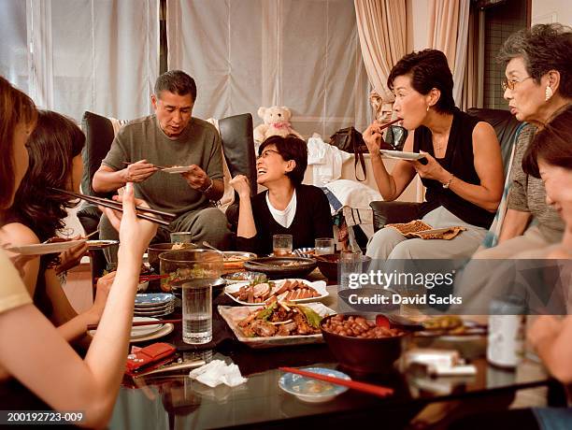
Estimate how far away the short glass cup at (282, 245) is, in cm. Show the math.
Edge pixels: (282, 234), (282, 256)
Real span ≈ 6.4 cm
Span in pixels = 256 - 234 = 22 px
Focal length ≈ 520 px
Depth = focal length × real span / span in pixels = 520 × 6.4 / 22 = 151.3 cm
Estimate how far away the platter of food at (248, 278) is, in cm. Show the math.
Edge pixels: (223, 278), (265, 275)
Real span ≈ 10.2 cm
Span in pixels = √((265 - 223)² + (278 - 275)²) = 42 px
Depth = focal length × real span / span in pixels = 520 × 10.2 / 42 = 126.3 cm
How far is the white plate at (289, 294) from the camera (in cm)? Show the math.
Edge pixels: (226, 295), (327, 288)
Real span ≈ 21.0 cm
Span in pixels = √((327 - 226)² + (295 - 288)²) = 101 px
Depth = focal length × real span / span in pixels = 520 × 21.0 / 101 = 108.1 cm
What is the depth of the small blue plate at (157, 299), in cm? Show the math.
Edge pixels: (134, 300), (174, 298)
Real span ≈ 7.6 cm
Span in pixels = √((174 - 134)² + (300 - 298)²) = 40 px
Depth = focal length × real span / span in pixels = 520 × 7.6 / 40 = 98.8 cm
